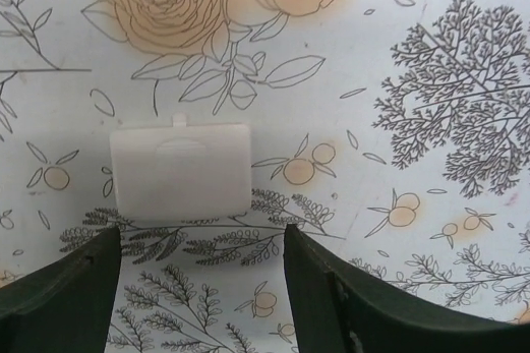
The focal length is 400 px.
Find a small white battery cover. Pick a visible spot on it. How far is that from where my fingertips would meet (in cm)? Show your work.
Where the fingertips would meet: at (202, 239), depth ≈ 14.9 cm
Small white battery cover: at (180, 169), depth ≈ 14.6 cm
Forward = object depth − fingertip depth = 14.6 − 14.9 = -0.3 cm
Right of the fingertips ≈ -0.8 cm
Down from the fingertips ≈ -2.6 cm
Straight-line distance = √(forward² + right² + down²) = √((-0.3)² + (-0.8)² + (-2.6)²) = 2.7 cm
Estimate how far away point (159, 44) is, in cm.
12.9
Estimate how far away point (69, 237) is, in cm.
15.6
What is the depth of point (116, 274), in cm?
14.3
